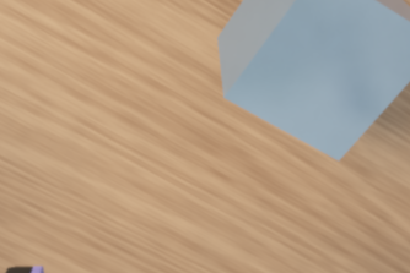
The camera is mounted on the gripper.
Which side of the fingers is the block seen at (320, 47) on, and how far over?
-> 19 mm to the right.
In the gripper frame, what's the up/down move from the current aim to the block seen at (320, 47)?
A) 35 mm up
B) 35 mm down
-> A) 35 mm up
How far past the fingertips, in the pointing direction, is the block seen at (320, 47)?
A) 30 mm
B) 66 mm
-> A) 30 mm
